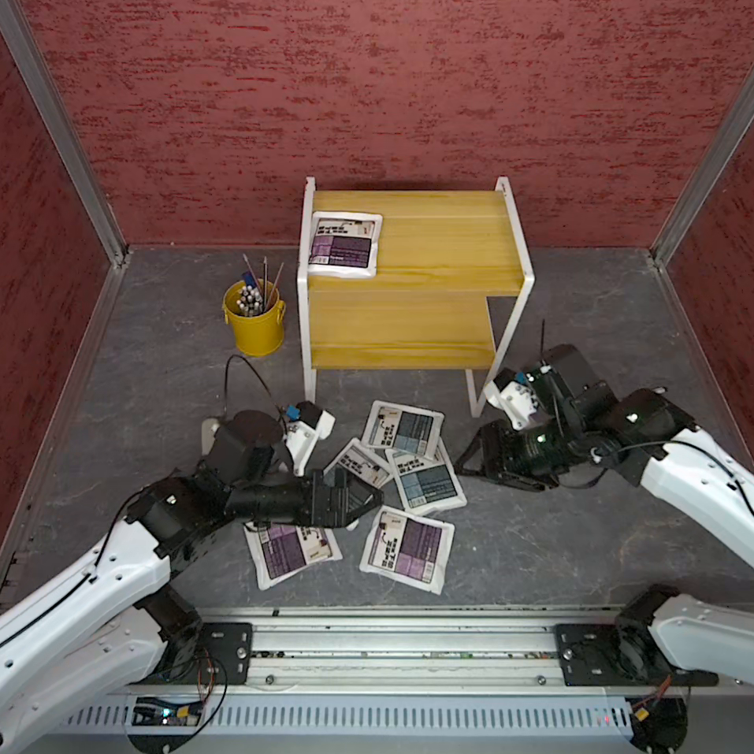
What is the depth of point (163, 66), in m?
0.952
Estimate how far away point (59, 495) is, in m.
0.900
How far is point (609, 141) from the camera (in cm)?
106.1
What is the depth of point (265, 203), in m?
1.176
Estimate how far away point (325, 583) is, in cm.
81.5
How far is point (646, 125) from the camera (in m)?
1.042
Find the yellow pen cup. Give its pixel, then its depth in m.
(261, 335), 1.027 m
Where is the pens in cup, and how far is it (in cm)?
(253, 301), 92.5 cm
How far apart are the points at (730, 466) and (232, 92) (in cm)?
88.9
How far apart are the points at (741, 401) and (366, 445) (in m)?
0.680
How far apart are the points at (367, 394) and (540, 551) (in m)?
0.368
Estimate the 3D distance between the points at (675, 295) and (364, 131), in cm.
75.8
